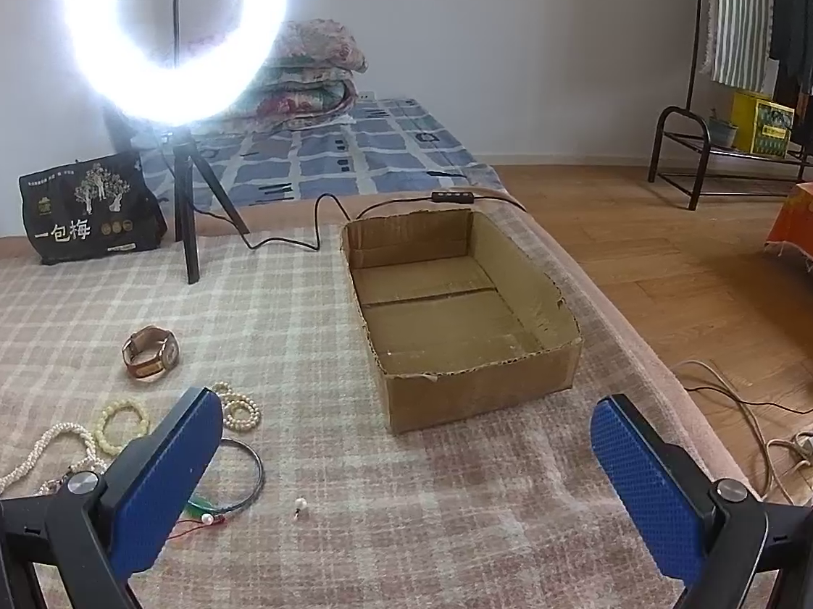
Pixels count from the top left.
**Question:** Which would you need a smaller bag to carry, the cardboard box at x=469, y=331 or the brown leather watch?
**Answer:** the brown leather watch

**Question:** Would the brown leather watch be on the left or right hand side of a person looking over the camera's shoulder?
**Answer:** left

**Question:** Could the robot's hand less easily wrap fully around the brown leather watch than around the cardboard box at x=469, y=331?
**Answer:** no

**Question:** For the brown leather watch to come early in a sideways sweep across the picture, which side should the sweep start on, right or left?
**Answer:** left

